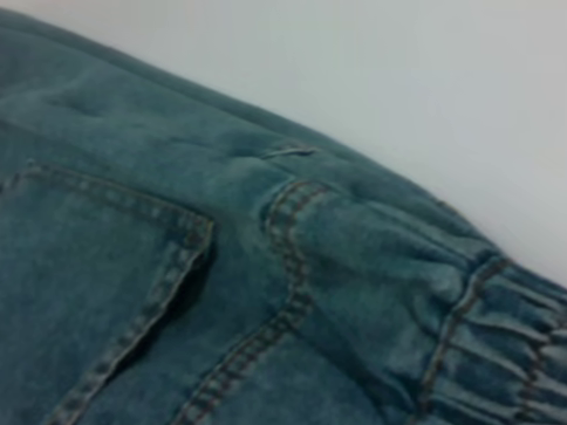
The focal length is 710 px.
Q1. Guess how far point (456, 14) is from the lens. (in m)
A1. 0.318 m.

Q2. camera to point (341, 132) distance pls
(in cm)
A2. 29.6 cm.

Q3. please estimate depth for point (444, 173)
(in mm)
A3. 274 mm.

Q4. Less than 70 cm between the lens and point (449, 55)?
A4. Yes.

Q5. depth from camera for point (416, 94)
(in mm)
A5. 298 mm.

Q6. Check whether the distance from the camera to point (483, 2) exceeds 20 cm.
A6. Yes.

